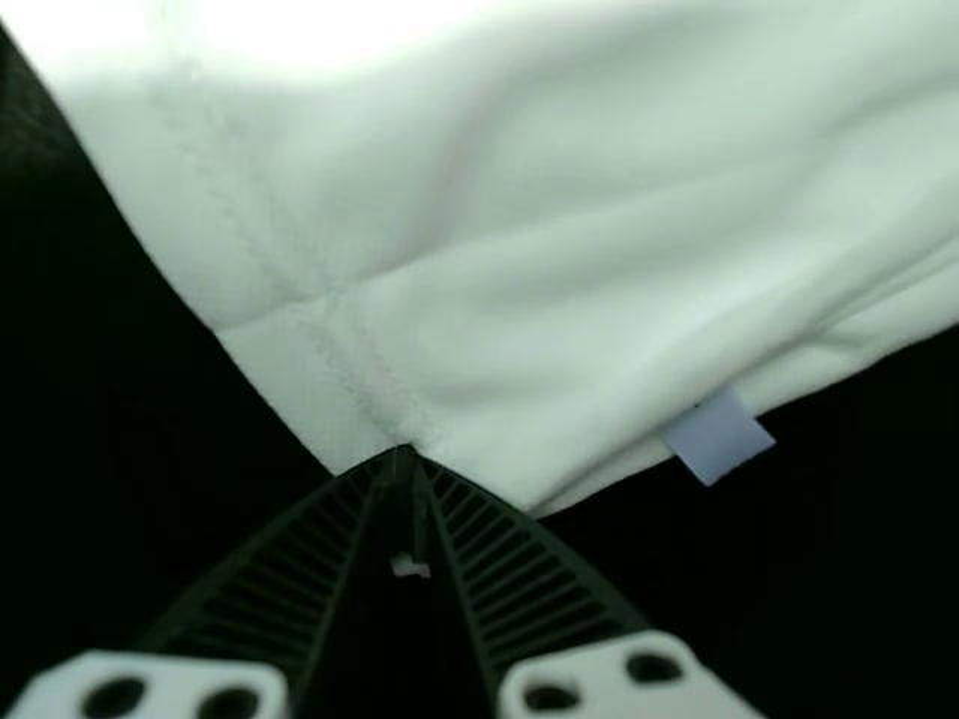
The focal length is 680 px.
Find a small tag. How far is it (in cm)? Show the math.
Pixel: (717, 435)
Edge pixels: (683, 460), (751, 414)
Size in the image = sqrt((751 - 683)^2 + (460 - 414)^2) = 82 px
Real size: about 1.8 cm
Distance = focal length * real size / size in the image = 680 * 1.8 / 82 = 14.9 cm
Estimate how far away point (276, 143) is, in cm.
12.7
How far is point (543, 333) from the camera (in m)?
0.144
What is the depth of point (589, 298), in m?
0.143
